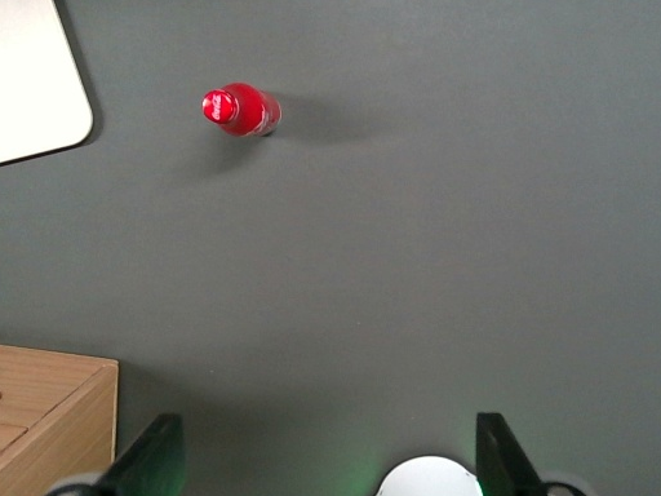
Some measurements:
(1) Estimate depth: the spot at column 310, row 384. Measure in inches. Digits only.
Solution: 26.8
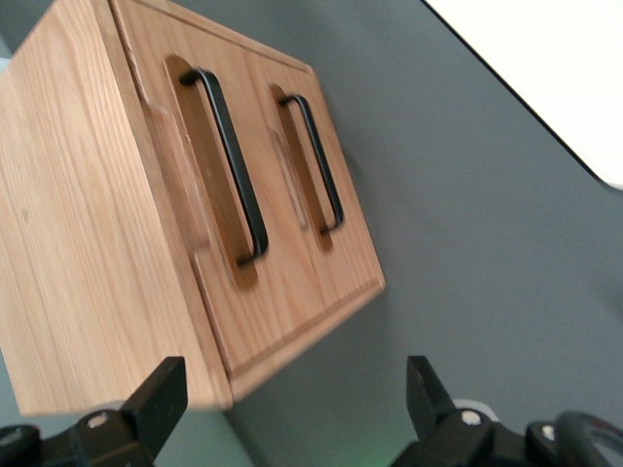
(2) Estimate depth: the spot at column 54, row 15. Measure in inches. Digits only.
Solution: 10.9
